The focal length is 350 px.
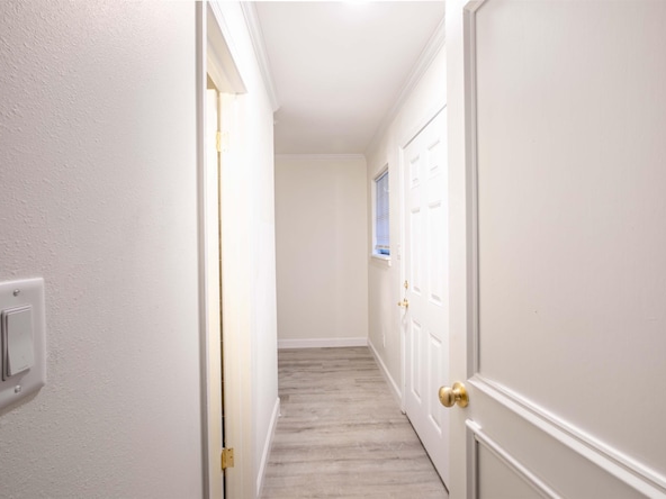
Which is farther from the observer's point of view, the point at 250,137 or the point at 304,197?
the point at 304,197

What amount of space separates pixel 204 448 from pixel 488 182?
3.36ft

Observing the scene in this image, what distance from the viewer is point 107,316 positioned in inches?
21.2

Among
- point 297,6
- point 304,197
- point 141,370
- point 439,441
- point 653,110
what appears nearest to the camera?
point 653,110

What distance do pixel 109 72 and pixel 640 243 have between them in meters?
0.84

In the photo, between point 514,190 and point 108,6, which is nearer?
point 108,6

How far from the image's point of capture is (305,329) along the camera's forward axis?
4473mm

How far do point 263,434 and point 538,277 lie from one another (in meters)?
1.90

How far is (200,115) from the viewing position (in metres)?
0.94

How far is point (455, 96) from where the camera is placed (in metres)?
0.96

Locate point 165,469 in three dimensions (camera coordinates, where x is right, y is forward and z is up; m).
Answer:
(-0.35, 0.74, -0.46)

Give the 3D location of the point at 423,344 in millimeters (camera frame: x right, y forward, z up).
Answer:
(584, 2269, -614)

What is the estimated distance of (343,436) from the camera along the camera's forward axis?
7.87 ft

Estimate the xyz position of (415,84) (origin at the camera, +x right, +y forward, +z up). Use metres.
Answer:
(0.55, 2.32, 1.09)

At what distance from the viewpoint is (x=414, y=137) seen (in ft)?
7.76

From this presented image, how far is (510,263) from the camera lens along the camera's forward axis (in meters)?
0.78

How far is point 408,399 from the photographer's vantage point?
8.57 ft

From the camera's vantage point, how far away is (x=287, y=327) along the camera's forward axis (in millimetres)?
4452

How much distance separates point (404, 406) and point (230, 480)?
1.49 metres

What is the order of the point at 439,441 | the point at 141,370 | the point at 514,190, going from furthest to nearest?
the point at 439,441
the point at 514,190
the point at 141,370

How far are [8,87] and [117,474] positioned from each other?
57 cm

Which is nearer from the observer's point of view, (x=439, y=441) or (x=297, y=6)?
(x=297, y=6)

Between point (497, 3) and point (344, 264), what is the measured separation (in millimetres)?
3810
